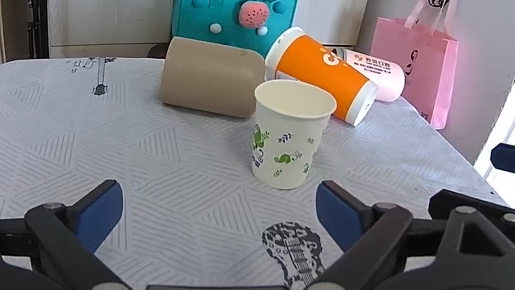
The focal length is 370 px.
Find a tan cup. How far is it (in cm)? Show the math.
Location: (211, 82)
Endpoints: (206, 112), (219, 44)
Apparent size = √((219 - 206)² + (112 - 44)²) = 69 px
True size ≈ 7.4 cm
Depth = focal length · true size / apparent size = 370 · 7.4 / 69 = 39.7 cm
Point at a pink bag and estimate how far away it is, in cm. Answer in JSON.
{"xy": [420, 67], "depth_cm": 91.4}
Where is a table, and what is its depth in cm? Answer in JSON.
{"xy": [63, 151], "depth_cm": 31.6}
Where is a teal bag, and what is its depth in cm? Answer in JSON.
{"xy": [235, 8], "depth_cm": 84.1}
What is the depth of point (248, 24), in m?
0.845
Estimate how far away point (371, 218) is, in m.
0.107
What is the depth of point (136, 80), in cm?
44.9
